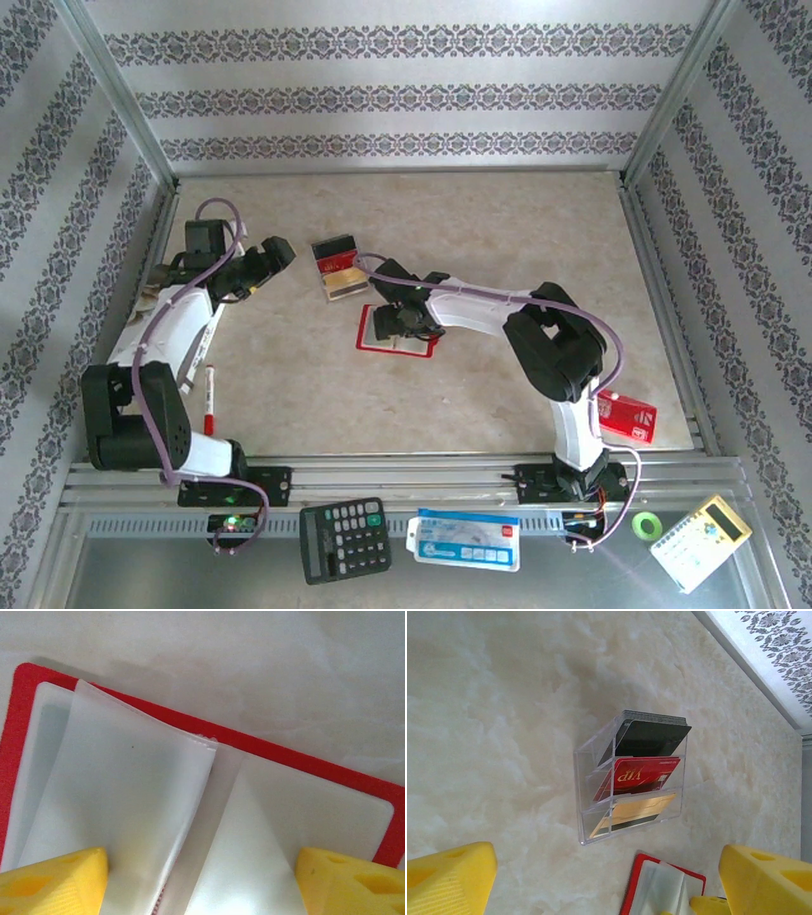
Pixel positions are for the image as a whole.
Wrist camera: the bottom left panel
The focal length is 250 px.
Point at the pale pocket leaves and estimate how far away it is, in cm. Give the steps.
Location: (127, 795)
Endpoints: (48, 780), (186, 836)
Span in the image = sqrt((186 - 48)^2 + (836 - 780)^2) = 149 px
Real span ≈ 5.7 cm
Distance = focal length * real span / span in the image = 250 * 5.7 / 149 = 9.6 cm
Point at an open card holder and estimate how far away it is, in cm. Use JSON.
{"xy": [304, 766], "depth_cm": 8.9}
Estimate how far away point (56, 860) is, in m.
0.077
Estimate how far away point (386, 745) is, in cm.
8.8
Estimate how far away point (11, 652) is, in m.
0.098
